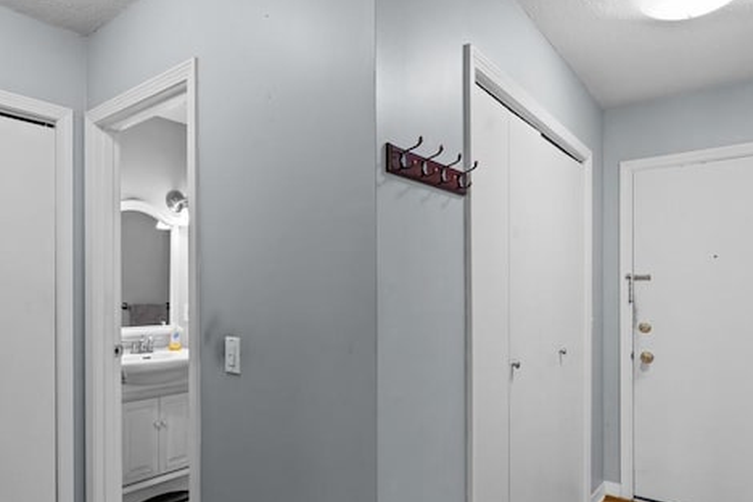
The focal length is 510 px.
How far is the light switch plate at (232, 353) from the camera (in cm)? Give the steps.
Endpoints: (232, 335), (232, 375)
Physical span ≈ 12.6 cm
Span in the image = 375 - 335 = 40 px
Distance = focal length × physical span / span in the image = 510 × 12.6 / 40 = 160.7 cm
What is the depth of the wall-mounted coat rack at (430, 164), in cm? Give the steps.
Endpoints: (383, 147), (471, 177)
Physical span ≈ 26.0 cm
Span in the image = √((471 - 383)² + (177 - 147)²) = 93 px
Distance = focal length × physical span / span in the image = 510 × 26.0 / 93 = 142.6 cm
